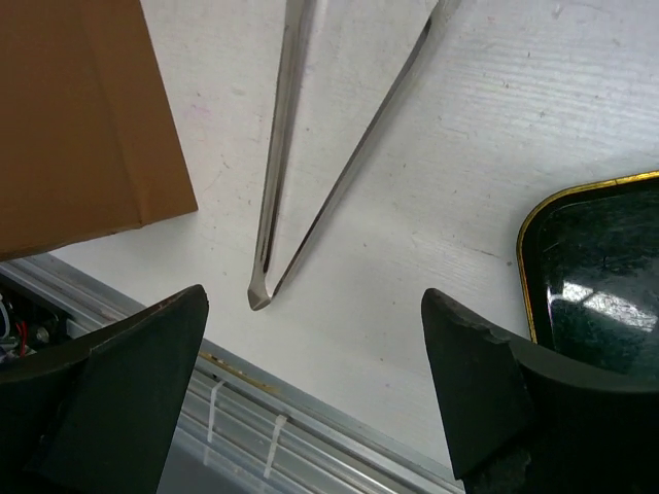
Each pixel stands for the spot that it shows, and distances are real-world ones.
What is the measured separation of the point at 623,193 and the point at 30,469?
0.249 meters

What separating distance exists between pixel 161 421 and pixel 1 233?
0.157m

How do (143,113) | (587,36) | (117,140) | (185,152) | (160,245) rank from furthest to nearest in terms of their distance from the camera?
1. (160,245)
2. (185,152)
3. (143,113)
4. (117,140)
5. (587,36)

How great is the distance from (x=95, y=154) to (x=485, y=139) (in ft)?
0.777

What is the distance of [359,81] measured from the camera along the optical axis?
24.9 cm

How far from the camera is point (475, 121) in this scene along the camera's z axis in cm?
22.6

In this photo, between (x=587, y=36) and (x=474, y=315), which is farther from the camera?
(x=587, y=36)

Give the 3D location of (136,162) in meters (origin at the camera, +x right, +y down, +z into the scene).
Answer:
(-0.134, -0.063, 0.278)

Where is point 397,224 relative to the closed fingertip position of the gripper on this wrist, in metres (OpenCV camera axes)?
(0.050, -0.035, 0.110)

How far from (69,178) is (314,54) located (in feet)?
0.550

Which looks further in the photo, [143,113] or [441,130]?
[143,113]

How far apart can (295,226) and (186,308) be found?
0.548ft

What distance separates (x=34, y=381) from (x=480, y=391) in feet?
0.295

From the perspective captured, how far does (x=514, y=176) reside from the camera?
0.736ft

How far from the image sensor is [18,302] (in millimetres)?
462

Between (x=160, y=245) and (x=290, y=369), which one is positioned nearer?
(x=290, y=369)

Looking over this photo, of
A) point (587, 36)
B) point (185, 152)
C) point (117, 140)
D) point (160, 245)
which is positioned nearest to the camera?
point (587, 36)

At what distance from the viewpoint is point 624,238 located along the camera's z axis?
205 millimetres

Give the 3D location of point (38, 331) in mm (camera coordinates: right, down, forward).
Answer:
(-332, 90, 455)

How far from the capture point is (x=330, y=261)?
0.942ft

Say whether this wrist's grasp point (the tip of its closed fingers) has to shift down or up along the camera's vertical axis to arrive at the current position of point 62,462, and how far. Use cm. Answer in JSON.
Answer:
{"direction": "down", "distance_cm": 2.1}

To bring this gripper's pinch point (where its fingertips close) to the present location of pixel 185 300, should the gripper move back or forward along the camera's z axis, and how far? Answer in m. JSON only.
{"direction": "back", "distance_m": 0.018}

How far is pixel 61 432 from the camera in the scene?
7.1 cm

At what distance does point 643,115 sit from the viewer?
0.194 meters

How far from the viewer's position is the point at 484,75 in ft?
0.718

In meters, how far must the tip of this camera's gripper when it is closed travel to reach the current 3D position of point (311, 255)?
0.144

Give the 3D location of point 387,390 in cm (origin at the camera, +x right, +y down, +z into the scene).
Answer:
(4.2, 9.9, 29.1)
